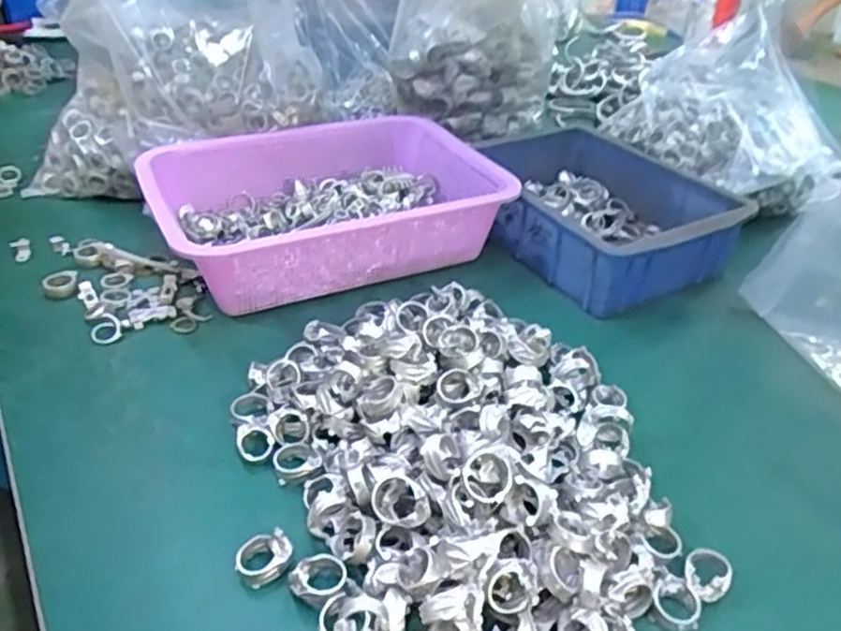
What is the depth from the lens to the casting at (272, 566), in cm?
37.3
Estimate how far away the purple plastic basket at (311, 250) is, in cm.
64.6
